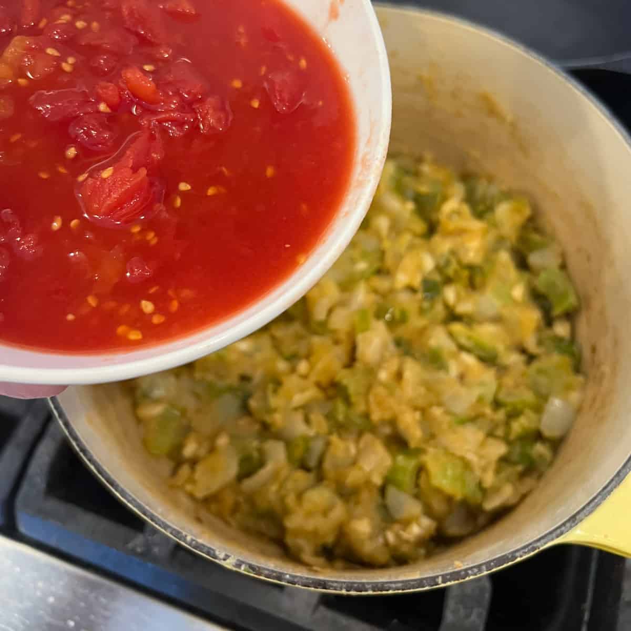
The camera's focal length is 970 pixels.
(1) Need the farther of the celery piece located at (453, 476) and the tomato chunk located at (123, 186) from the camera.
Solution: the celery piece
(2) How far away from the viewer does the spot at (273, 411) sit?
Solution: about 35.4 cm
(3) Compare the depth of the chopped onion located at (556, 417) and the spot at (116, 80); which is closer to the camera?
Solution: the spot at (116, 80)
